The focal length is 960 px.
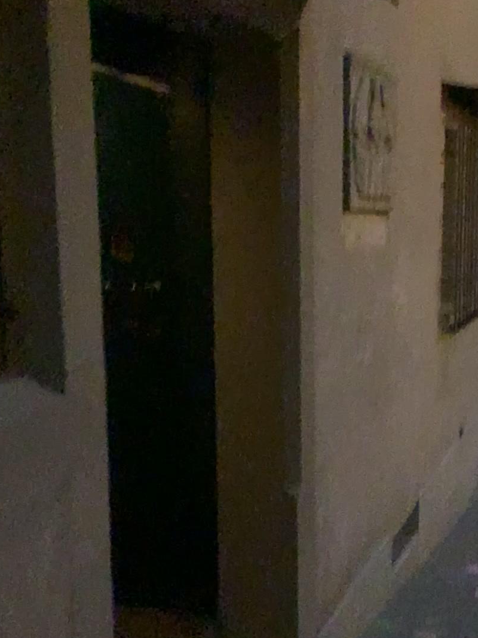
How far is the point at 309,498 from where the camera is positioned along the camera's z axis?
336cm

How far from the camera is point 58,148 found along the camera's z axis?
5.86 ft

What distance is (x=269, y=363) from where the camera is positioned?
10.6 ft

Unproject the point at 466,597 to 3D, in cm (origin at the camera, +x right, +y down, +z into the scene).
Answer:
(117, 144, 484)

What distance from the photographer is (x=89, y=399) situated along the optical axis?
1.90 metres

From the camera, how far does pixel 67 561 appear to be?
1883mm

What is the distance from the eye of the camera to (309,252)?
10.8 ft

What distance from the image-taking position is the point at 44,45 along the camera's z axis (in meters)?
1.77

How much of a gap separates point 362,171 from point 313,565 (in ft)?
5.21

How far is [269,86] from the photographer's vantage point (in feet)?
10.2

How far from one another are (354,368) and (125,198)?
1256mm

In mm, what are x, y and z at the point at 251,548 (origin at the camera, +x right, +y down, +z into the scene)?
(41, 791, 3279)

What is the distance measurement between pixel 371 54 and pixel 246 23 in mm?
1306

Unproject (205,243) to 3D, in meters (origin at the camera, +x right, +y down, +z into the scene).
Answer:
(-0.11, -0.25, 3.20)

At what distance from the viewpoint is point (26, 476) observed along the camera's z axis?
5.74ft

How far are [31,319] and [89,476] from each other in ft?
1.17
